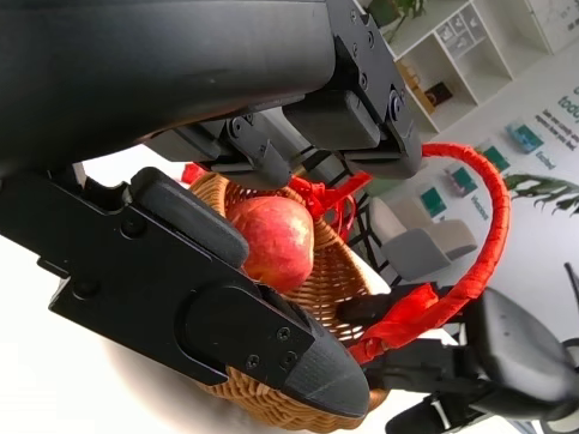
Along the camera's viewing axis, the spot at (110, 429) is 24.6cm out.
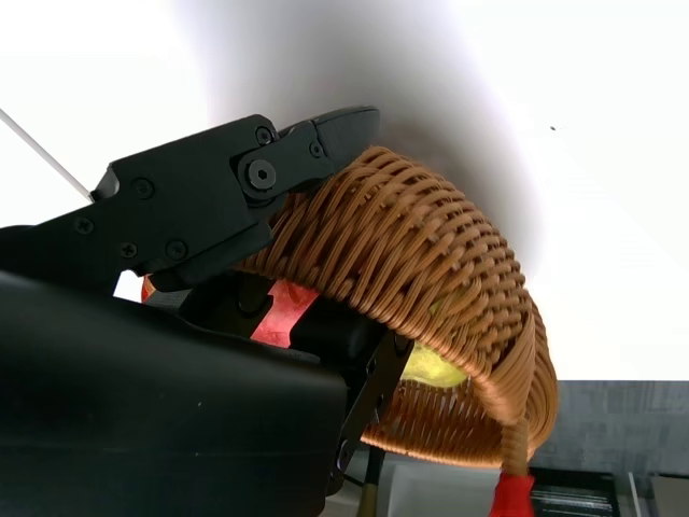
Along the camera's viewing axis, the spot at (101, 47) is 18.9cm out.
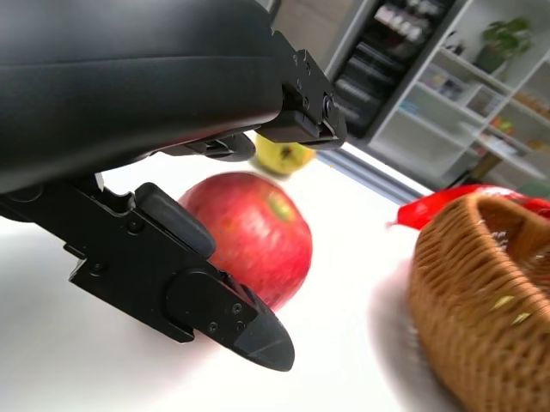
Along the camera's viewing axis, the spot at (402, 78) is 259.1cm out.
